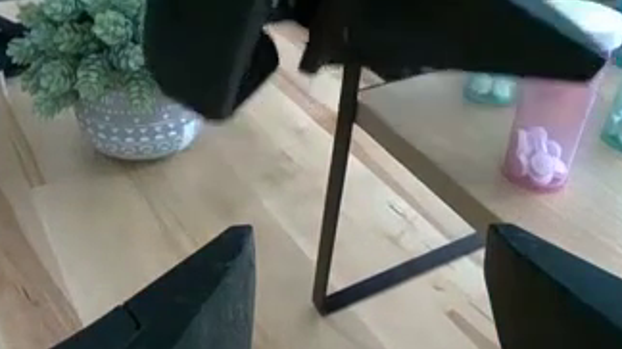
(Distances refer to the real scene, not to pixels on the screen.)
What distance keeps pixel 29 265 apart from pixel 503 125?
0.28 meters

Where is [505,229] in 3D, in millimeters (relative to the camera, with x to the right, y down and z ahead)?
(33, 9, 104)

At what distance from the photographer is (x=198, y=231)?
1.335 feet

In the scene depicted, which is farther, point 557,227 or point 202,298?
point 557,227

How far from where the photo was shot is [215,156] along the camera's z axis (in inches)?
18.60

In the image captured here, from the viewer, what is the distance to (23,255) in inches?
15.00

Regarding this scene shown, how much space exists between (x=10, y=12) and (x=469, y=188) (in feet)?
1.95

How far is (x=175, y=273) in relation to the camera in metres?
0.09

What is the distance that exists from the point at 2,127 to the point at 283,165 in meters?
0.22

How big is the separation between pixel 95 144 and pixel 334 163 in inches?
9.19

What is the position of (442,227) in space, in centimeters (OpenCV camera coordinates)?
(8.8, 3.5, 41.9)

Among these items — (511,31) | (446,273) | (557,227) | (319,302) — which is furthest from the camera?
(446,273)

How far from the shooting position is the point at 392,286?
0.38 metres

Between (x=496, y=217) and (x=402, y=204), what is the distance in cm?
23.3

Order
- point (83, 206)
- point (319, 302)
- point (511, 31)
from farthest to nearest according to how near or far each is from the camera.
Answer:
1. point (83, 206)
2. point (319, 302)
3. point (511, 31)

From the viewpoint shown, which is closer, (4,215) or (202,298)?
(202,298)

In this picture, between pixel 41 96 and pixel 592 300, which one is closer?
pixel 592 300

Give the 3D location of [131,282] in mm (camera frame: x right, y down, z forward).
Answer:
(-104, 63, 368)

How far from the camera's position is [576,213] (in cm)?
20.6

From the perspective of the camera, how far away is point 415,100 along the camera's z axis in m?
0.26

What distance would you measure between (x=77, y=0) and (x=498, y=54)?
0.31m

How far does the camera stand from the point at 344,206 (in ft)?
1.42

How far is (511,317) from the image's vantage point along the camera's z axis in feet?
0.31
